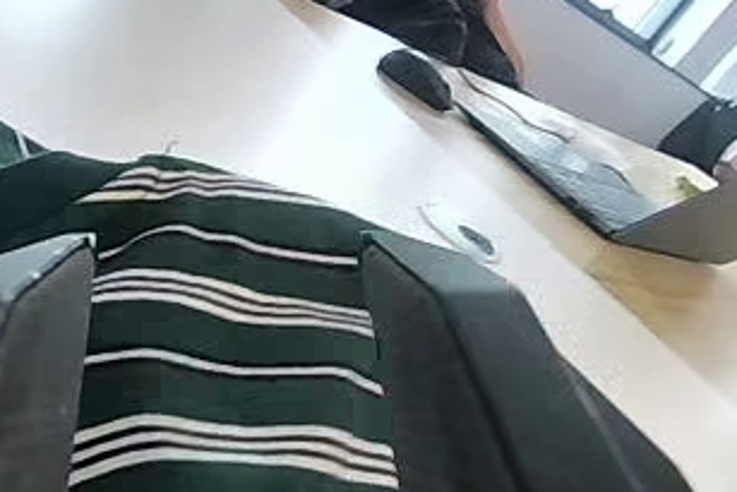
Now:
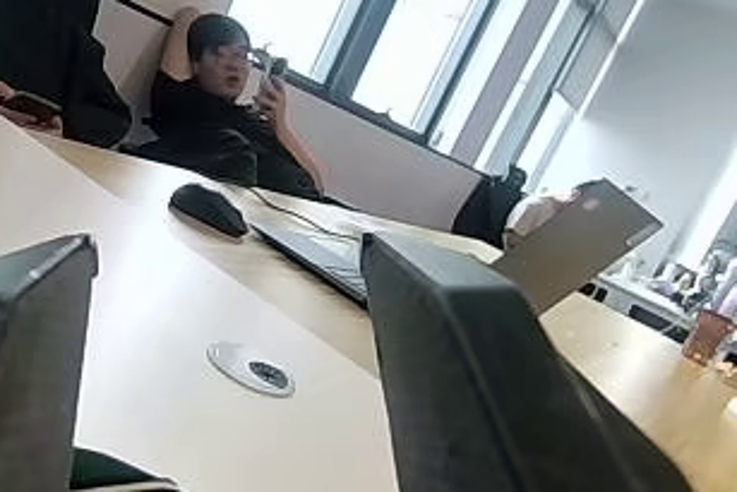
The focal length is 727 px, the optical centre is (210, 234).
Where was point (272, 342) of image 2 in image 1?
[479, 212]
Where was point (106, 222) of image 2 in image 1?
[317, 73]
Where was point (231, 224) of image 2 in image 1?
[438, 97]
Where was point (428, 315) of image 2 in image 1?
on the gripper
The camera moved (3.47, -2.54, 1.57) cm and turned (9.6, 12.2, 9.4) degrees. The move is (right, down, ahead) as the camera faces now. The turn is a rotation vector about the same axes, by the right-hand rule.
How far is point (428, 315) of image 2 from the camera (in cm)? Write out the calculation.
In image 1: it moves with the camera, so can't triangulate
Depth by eye ~ 7.5 cm
